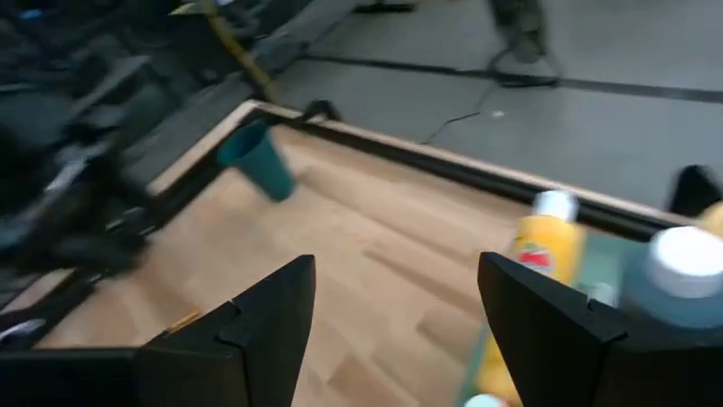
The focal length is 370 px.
Prompt: Is it true or false that the white cap at (686, 248) lies on the side of the yellow bottle at (548, 243) opposite the left?
Response: True

Prompt: To centre the yellow bottle at (548, 243) in the photo, should the yellow bottle at (548, 243) be slid right or left, as seen from the camera?
Response: Left

Prompt: Would a rule saying the gripper must be to the right of the white cap at (686, 248), in the camera's view, be satisfied?
Response: No

